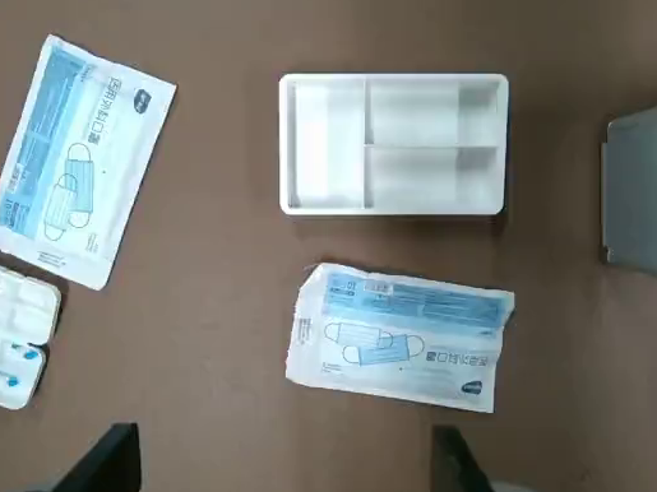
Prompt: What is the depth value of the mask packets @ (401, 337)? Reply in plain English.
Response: Measured from the camera, the mask packets @ (401, 337) are 55.7 centimetres away.

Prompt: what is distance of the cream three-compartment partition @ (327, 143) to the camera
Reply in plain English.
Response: The cream three-compartment partition @ (327, 143) is at a depth of 55.3 centimetres.

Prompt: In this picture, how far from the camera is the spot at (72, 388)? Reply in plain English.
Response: The photo places the spot at (72, 388) at a depth of 56.9 centimetres.

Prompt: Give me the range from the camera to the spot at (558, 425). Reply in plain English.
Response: The estimated depth of the spot at (558, 425) from the camera is 58.3 centimetres.

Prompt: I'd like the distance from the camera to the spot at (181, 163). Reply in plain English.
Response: In this image, the depth of the spot at (181, 163) is roughly 55.2 centimetres.

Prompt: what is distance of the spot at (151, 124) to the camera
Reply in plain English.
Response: The spot at (151, 124) sits 54.4 centimetres from the camera.

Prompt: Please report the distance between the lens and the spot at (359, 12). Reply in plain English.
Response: Along the camera's viewing axis, the spot at (359, 12) is 54.5 centimetres out.

